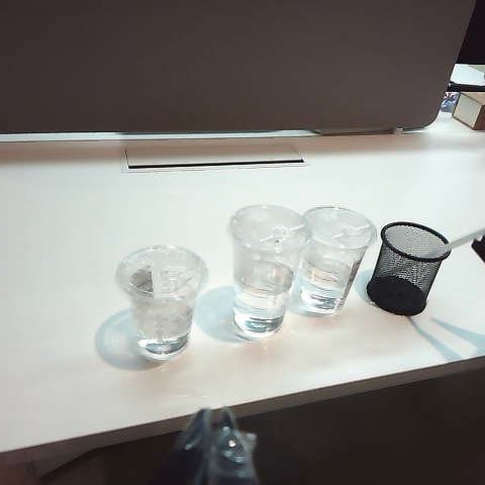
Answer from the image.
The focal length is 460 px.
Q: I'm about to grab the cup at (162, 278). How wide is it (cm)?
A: About 7.6 centimeters.
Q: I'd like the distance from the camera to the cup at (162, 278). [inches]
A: About 20.1 inches.
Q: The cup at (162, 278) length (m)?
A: About 0.123 meters.
